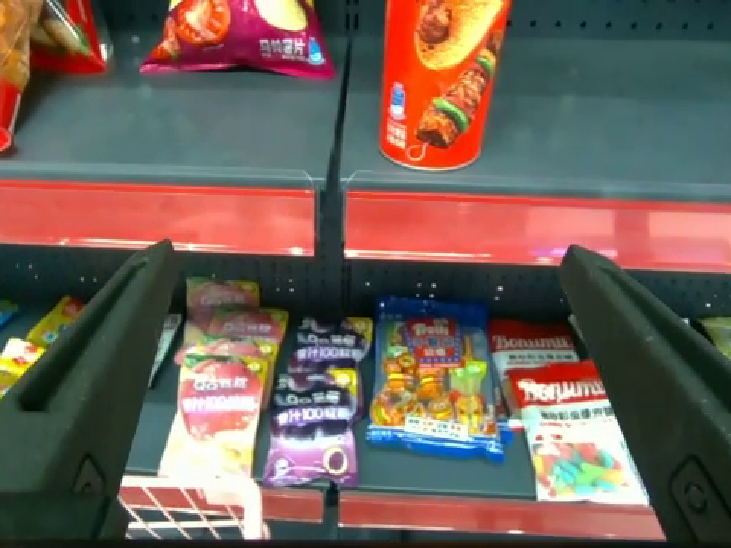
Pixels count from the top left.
> Which is more close to camera, point 113,401 or point 497,503? Tell me briefly.
I'd say point 113,401.
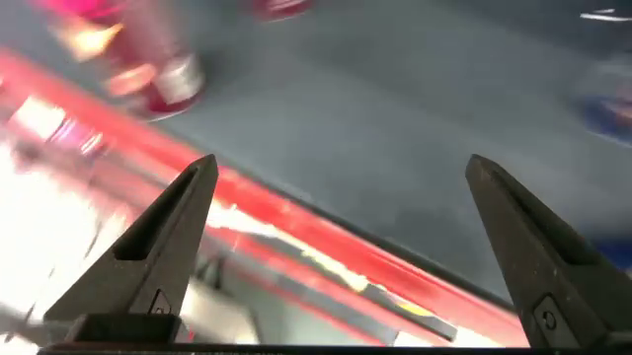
> Which is more close to camera, point 429,224 or point 569,68? Tell me briefly.
I'd say point 429,224.
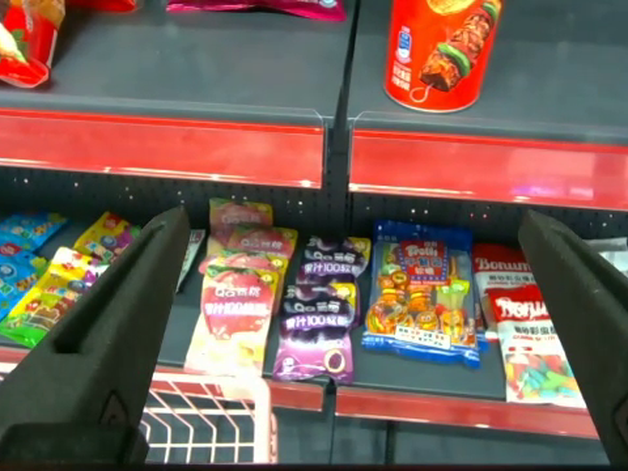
> Which is more close to camera, point 38,232 or point 364,92? Tell me briefly.
I'd say point 364,92.
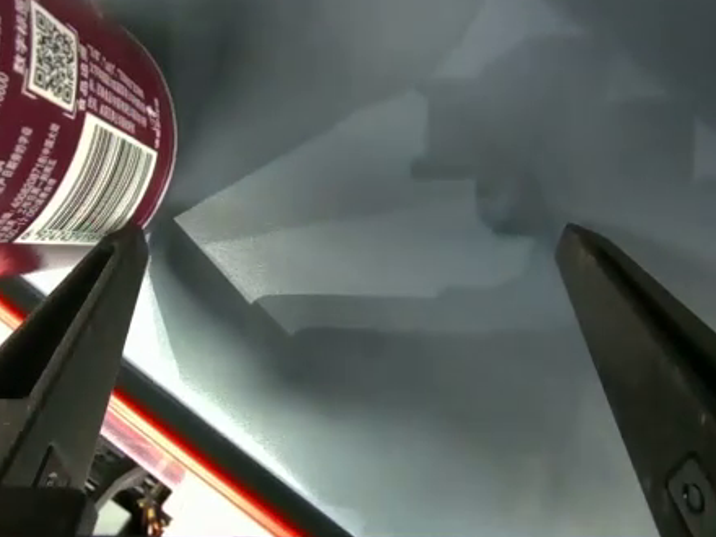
> Which is more close to camera, point 209,106 or point 687,362? Tell me briefly.
I'd say point 687,362.
